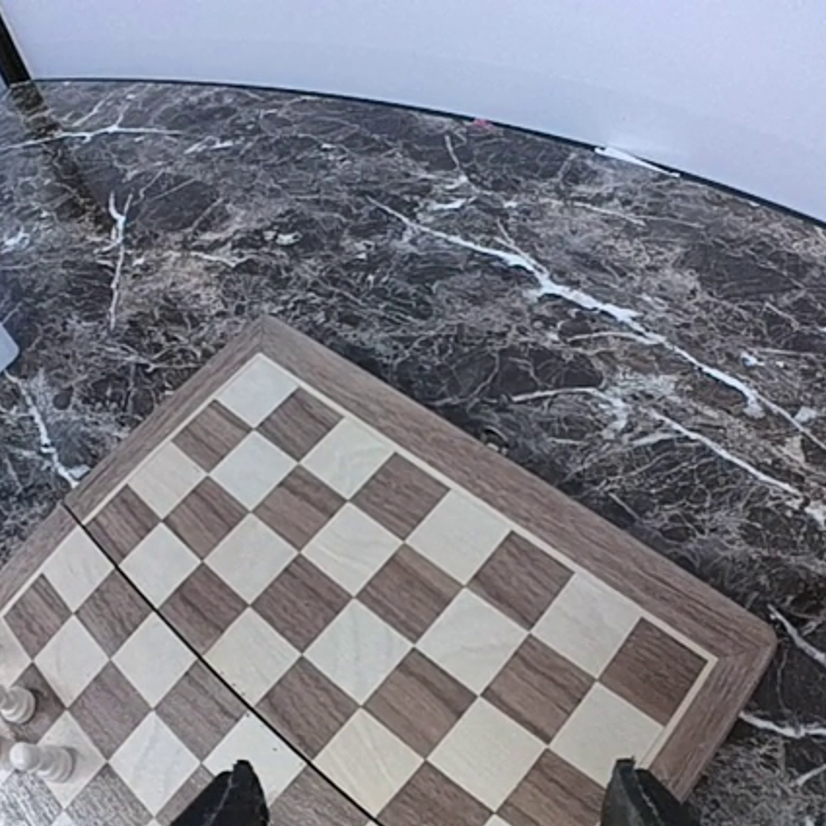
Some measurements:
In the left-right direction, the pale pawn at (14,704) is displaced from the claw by 0.177 meters left.
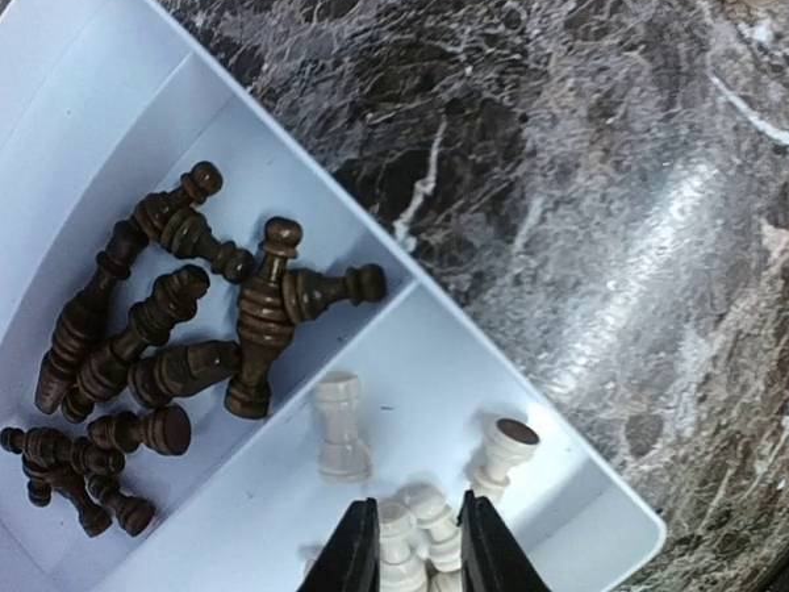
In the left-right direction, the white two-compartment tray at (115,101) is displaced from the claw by 0.105 meters left.
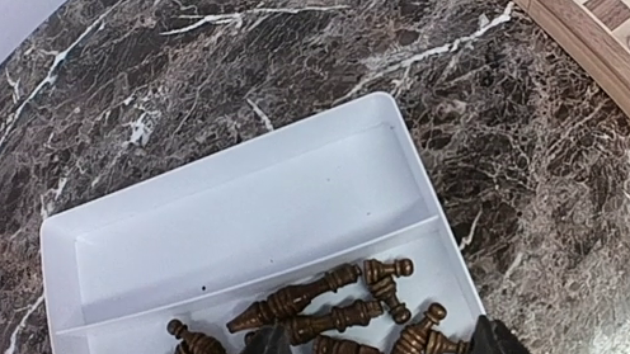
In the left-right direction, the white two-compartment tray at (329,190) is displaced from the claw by 0.030 meters left.
